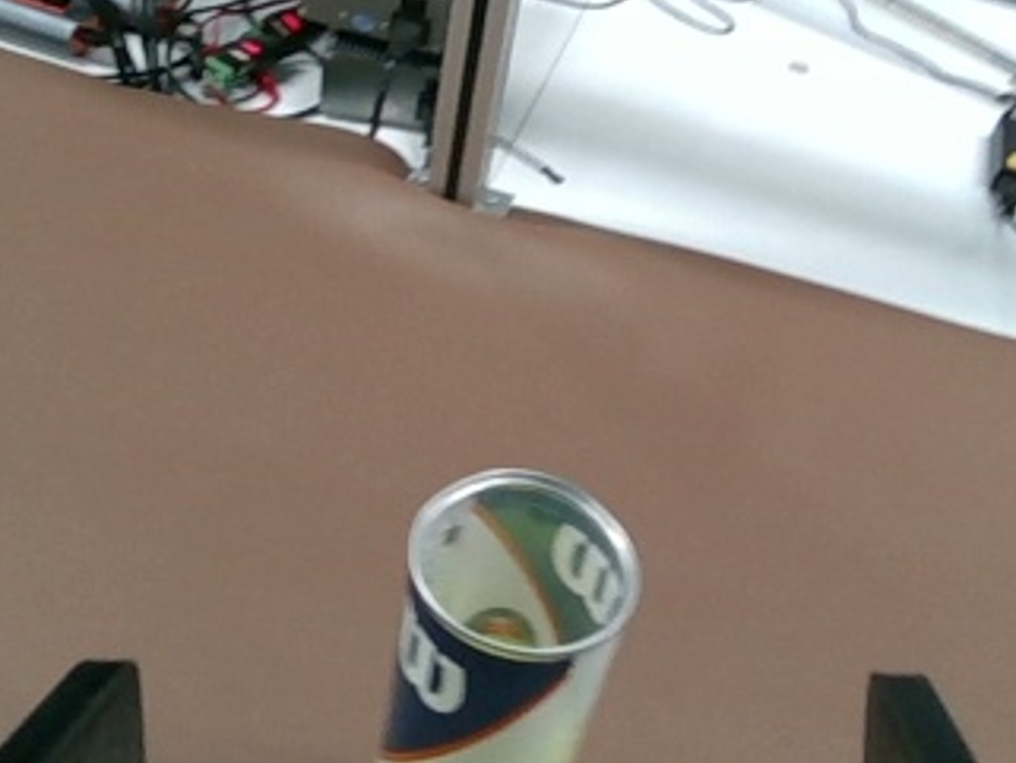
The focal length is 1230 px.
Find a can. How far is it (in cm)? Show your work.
Location: (526, 577)
Endpoints: (395, 690), (586, 719)
Size in the image = sqrt((586 - 395)^2 + (719 - 690)^2) = 193 px
Actual size ≈ 6.6 cm
Distance from the camera = focal length * actual size / size in the image = 1230 * 6.6 / 193 = 42.1 cm
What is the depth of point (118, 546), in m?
0.623
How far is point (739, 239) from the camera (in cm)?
96.3
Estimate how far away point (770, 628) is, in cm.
66.5
